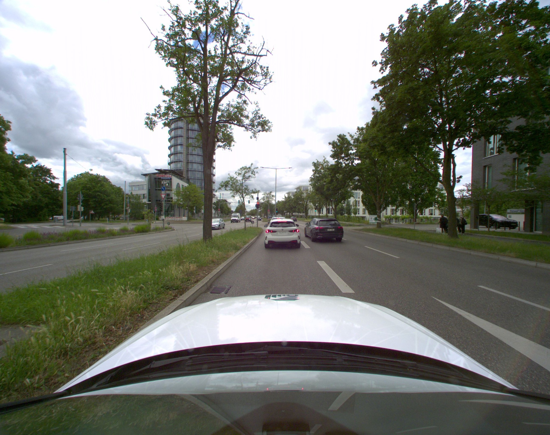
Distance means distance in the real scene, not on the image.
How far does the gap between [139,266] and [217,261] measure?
2098 millimetres

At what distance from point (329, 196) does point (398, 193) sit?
12078 mm

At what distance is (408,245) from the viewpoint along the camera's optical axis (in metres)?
10.4

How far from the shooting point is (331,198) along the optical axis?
34735 mm

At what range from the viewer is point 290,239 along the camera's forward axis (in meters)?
9.78

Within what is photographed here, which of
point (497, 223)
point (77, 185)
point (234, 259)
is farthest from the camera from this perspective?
point (77, 185)

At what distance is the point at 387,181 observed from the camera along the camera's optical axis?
2043cm

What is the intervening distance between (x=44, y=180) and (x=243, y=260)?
294 ft

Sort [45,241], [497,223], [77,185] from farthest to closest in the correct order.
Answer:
1. [77,185]
2. [497,223]
3. [45,241]

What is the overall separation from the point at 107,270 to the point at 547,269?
11034 millimetres

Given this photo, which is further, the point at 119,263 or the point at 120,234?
the point at 120,234

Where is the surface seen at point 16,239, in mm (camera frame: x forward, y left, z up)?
(11280, 14400, -1272)

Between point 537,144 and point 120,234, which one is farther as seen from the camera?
point 120,234

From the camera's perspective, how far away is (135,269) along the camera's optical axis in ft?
16.5

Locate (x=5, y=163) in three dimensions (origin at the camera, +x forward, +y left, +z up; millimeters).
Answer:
(20382, 27115, 5194)

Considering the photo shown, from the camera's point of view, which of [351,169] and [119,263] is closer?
[119,263]

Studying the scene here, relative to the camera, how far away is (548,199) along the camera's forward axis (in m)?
12.9

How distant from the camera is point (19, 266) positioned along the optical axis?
6.95 m

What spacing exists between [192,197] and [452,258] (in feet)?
184

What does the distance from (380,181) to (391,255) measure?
15.9 meters

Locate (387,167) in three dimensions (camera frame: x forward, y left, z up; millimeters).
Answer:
(19142, -10126, 4466)

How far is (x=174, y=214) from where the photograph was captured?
235 ft

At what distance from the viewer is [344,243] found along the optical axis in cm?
1157
